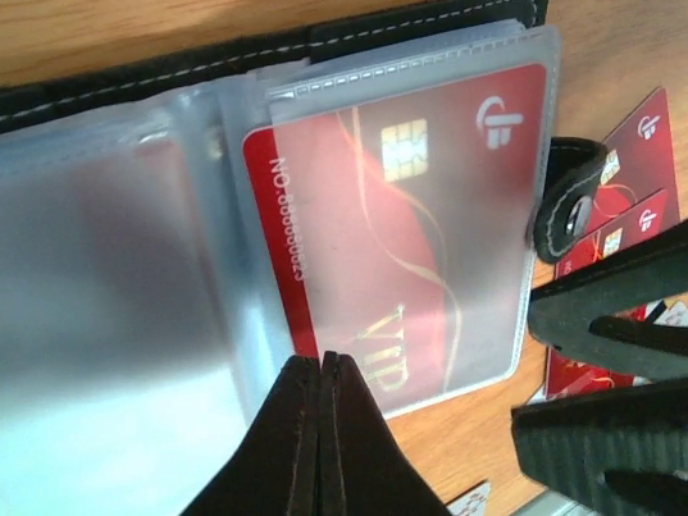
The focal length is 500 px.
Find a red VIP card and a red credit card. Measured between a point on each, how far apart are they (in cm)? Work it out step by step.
Red VIP card: pixel (395, 201), depth ≈ 9.2 cm
Red credit card: pixel (641, 222), depth ≈ 17.9 cm
Difference across the image ≈ 10.3 cm
Depth difference = 17.9 - 9.2 = 8.7 cm
Total distance = √(difference across the image² + depth difference²) = √(10.3² + 8.7²) = 13.5 cm
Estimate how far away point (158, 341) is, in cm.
9.3
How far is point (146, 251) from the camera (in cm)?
8.4
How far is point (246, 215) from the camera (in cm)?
8.7
